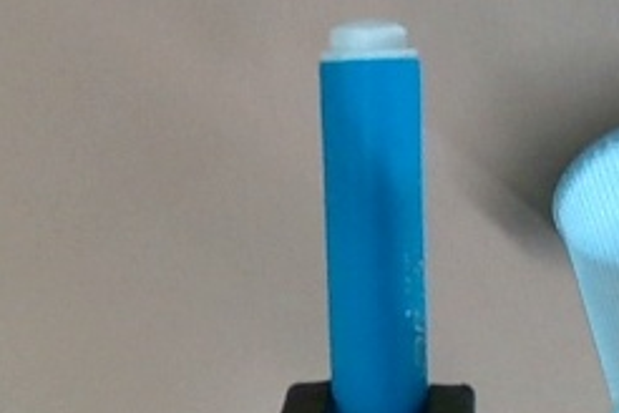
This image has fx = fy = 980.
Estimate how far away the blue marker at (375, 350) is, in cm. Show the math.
Physical span ≈ 1.4 cm
Edges: (332, 352), (425, 349)
Span in the image = √((425 - 332)² + (352 - 349)²) = 93 px
Depth = focal length × physical span / span in the image = 980 × 1.4 / 93 = 14.8 cm
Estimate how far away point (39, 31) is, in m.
0.29
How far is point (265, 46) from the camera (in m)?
0.31
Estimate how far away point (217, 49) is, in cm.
30.5
